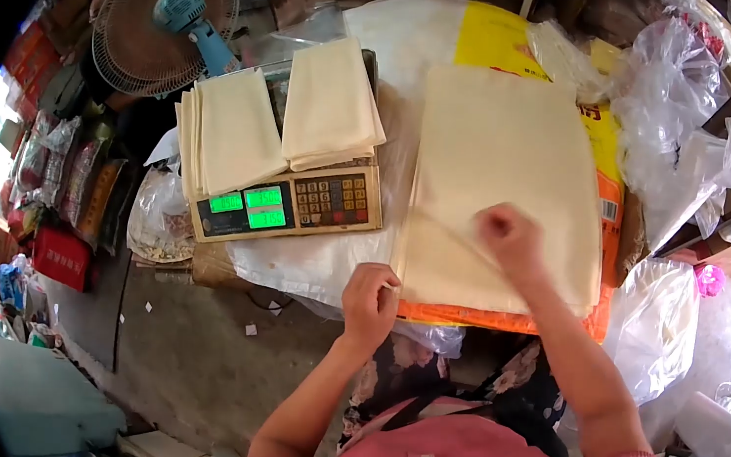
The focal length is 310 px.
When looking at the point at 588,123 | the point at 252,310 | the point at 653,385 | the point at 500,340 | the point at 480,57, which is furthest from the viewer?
the point at 252,310

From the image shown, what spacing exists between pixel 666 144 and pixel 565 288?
386 mm

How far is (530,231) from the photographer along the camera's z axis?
1.015 ft

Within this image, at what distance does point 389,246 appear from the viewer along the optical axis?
0.466m

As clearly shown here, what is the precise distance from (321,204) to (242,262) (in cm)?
17.5

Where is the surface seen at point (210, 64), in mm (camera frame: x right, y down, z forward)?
(-404, -403, 605)

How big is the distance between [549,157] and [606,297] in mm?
305

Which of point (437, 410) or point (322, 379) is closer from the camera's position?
point (322, 379)

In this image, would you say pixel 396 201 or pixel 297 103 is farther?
pixel 396 201

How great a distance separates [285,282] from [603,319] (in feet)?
1.962

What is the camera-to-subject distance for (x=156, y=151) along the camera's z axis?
68.4 cm

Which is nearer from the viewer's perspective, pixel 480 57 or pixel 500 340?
pixel 480 57

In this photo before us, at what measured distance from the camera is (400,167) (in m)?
0.513

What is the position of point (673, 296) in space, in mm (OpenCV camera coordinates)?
(958, 198, 572)

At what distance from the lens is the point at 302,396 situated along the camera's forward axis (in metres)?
0.330

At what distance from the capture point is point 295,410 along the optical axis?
1.041ft

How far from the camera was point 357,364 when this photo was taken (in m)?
0.359

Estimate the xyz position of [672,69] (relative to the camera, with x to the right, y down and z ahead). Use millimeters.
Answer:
(657, -402, 348)

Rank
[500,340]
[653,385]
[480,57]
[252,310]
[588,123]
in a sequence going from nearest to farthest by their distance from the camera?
[653,385]
[588,123]
[480,57]
[500,340]
[252,310]

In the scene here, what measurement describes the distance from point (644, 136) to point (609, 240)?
22.5cm

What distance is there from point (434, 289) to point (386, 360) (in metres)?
0.175

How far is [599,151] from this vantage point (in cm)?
46.4

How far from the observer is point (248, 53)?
697mm
